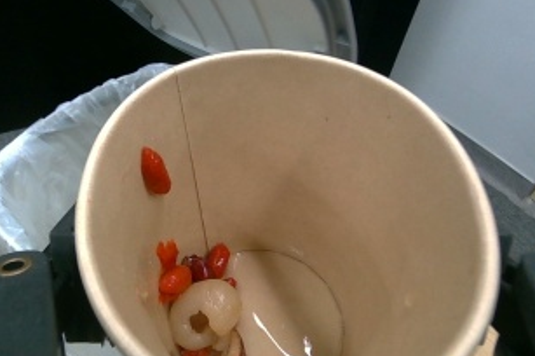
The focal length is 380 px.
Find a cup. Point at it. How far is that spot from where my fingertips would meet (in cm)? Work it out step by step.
Where the fingertips would meet: at (255, 186), depth: about 11.2 cm
Cup: at (345, 171), depth: about 11.5 cm
Ahead = object depth - fingertip depth = 11.5 - 11.2 = 0.3 cm
Right of the fingertips: about 2.8 cm
Down from the fingertips: about -0.4 cm
Straight-line distance = sqrt(ahead^2 + right^2 + down^2) = sqrt(0.3^2 + 2.8^2 + (-0.4)^2) = 2.8 cm
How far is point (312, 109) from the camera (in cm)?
10.9
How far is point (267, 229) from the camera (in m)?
0.16
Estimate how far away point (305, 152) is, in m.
0.12
